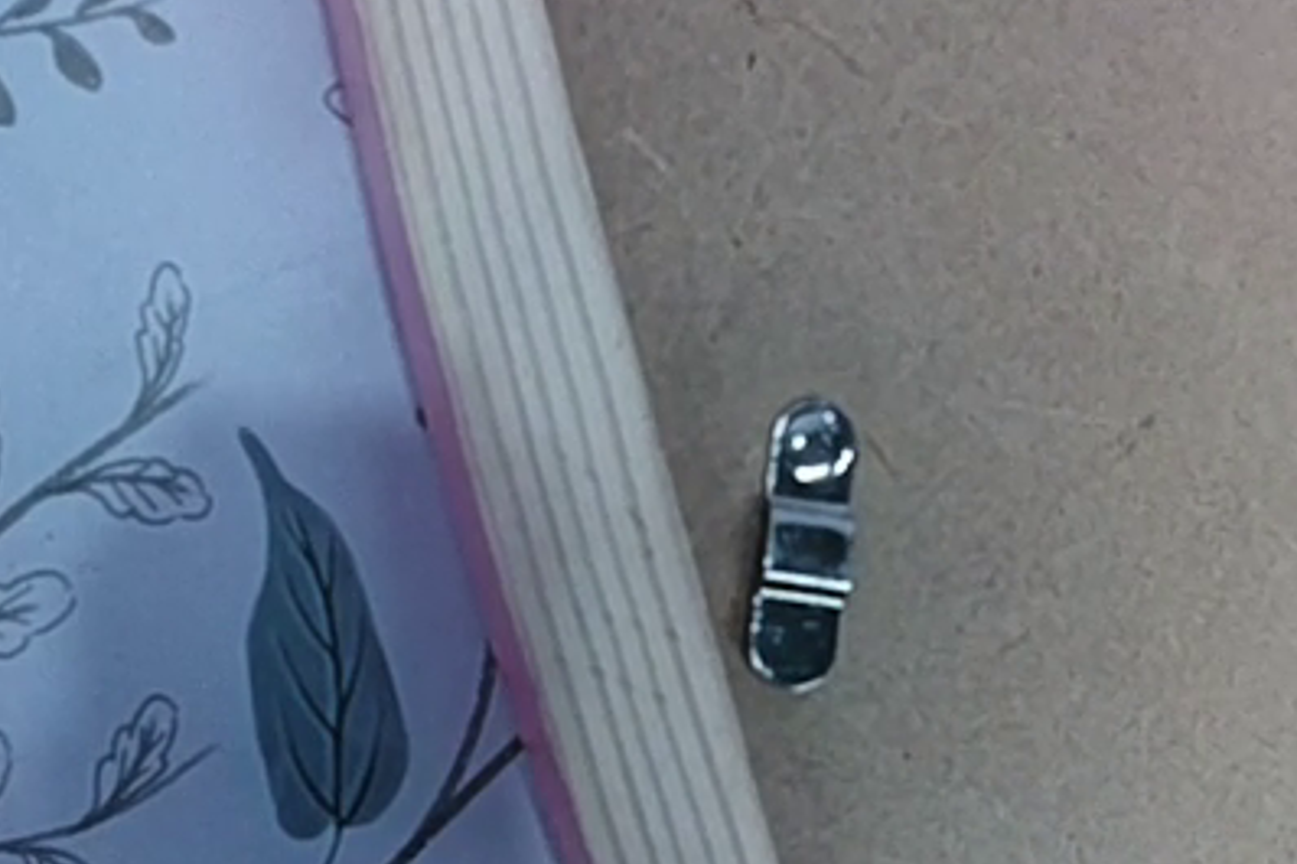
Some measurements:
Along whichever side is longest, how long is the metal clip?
24 millimeters
